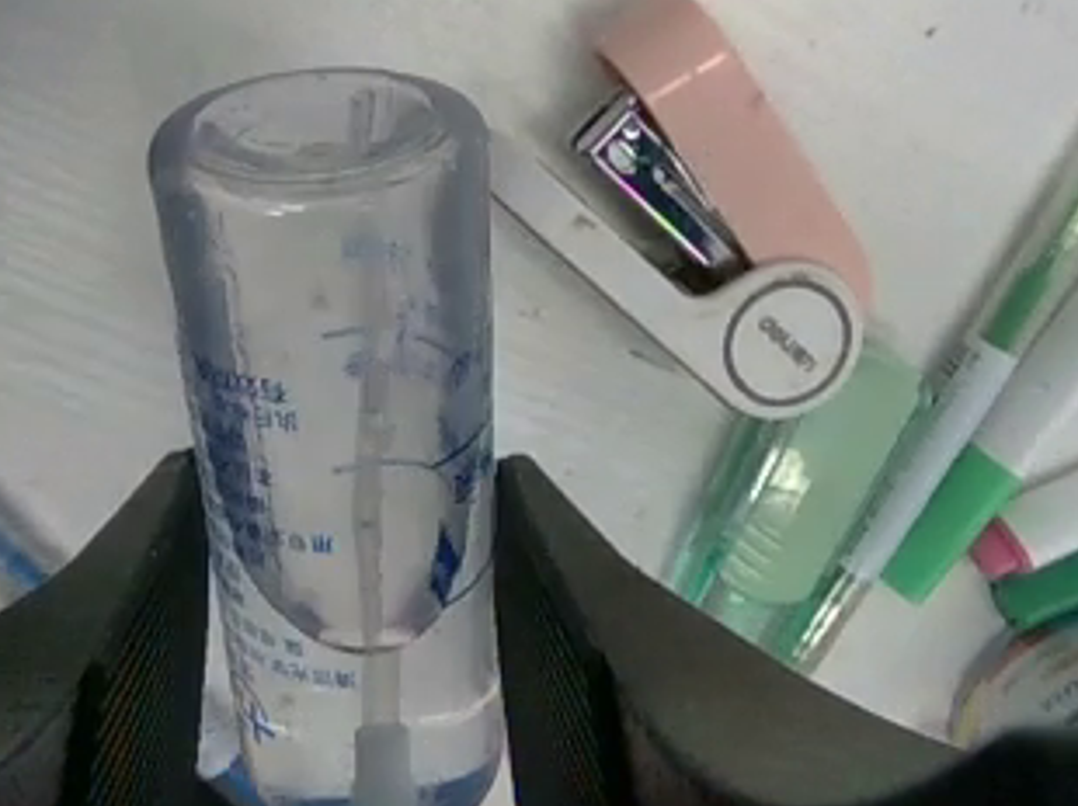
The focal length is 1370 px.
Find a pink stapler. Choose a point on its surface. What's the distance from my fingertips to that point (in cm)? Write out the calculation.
Where the fingertips would meet: at (355, 454), depth ~ 14.9 cm
Pink stapler: at (707, 231), depth ~ 21.1 cm
Forward = object depth - fingertip depth = 21.1 - 14.9 = 6.2 cm
Right of the fingertips ~ 5.4 cm
Down from the fingertips ~ -2.7 cm
Total distance = sqrt(forward**2 + right**2 + down**2) = sqrt(6.2**2 + 5.4**2 + (-2.7)**2) = 8.7 cm
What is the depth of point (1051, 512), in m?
0.25
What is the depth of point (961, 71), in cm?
22.9
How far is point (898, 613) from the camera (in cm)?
26.2
